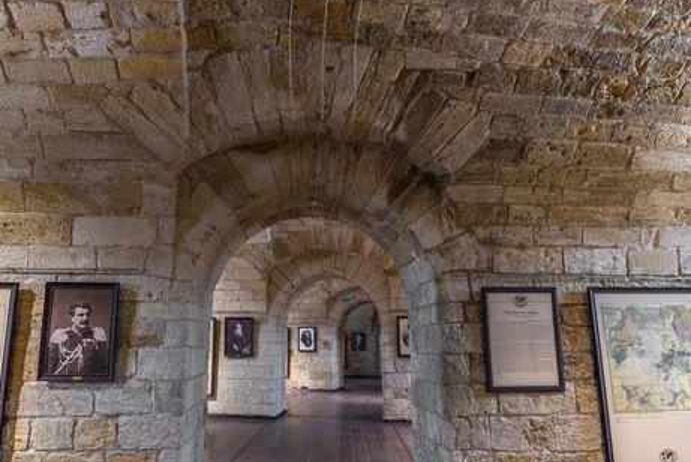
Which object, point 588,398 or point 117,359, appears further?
point 588,398

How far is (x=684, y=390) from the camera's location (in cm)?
292

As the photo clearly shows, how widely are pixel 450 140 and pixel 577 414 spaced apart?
5.91 ft

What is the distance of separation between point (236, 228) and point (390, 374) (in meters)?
4.07

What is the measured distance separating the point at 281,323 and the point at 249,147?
4659 mm

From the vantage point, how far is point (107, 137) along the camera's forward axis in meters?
2.45

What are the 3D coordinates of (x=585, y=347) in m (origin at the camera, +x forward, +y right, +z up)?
(2.91, 1.47, -0.72)

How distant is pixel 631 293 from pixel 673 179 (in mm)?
786

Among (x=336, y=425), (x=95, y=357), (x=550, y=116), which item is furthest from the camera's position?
(x=336, y=425)

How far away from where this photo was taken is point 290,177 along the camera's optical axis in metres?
3.12

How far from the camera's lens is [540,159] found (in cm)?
289

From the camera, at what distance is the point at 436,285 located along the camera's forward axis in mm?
2915

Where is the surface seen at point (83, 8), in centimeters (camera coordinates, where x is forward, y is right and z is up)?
(197, -120, 101)

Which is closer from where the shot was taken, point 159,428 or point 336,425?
point 159,428

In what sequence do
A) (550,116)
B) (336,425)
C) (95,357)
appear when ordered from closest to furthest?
(95,357), (550,116), (336,425)

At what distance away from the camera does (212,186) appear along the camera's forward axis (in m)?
2.87

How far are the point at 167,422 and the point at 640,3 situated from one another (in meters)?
3.20

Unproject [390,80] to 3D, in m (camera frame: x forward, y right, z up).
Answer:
(2.46, 0.23, 0.80)

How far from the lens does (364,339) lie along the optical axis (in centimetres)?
1473

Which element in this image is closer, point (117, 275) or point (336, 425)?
point (117, 275)

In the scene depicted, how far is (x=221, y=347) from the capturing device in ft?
21.8

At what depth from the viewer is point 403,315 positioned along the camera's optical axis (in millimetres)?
6777

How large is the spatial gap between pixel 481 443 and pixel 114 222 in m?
2.48
